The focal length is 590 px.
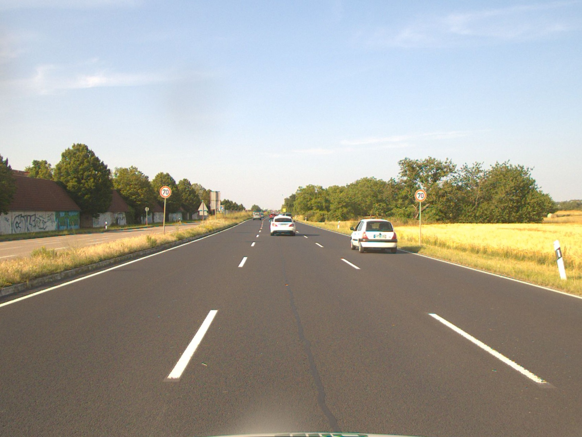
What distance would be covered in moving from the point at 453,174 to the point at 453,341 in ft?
232

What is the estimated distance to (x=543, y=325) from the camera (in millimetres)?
8497

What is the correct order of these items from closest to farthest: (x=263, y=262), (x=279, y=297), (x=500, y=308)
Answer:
(x=500, y=308) < (x=279, y=297) < (x=263, y=262)

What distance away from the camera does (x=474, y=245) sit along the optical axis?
94.7ft

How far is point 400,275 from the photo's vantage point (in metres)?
15.4

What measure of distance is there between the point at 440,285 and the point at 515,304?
2.62 metres

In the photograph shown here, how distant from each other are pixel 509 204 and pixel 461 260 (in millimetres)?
54221

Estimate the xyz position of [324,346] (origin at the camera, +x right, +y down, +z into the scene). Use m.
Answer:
(0.40, 1.44, 6.94)

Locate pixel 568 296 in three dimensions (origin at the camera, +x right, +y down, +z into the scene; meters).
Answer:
(5.54, 1.47, 11.73)

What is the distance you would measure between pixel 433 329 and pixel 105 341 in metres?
4.34

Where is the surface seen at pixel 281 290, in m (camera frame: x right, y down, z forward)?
(-0.20, 1.42, 12.17)

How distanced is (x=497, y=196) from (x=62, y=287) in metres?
64.8

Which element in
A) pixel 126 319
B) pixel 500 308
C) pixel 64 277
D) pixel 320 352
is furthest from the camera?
pixel 64 277

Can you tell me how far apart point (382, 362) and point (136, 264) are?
1301 cm

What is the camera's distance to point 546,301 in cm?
1078

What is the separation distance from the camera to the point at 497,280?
14.6 metres

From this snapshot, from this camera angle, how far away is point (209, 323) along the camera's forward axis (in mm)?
8293

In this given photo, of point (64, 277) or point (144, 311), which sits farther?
point (64, 277)

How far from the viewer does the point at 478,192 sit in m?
72.1

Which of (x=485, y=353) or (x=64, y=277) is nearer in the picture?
(x=485, y=353)

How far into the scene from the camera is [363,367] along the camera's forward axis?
5990 mm

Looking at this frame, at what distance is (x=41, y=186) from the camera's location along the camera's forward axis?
76.5 meters
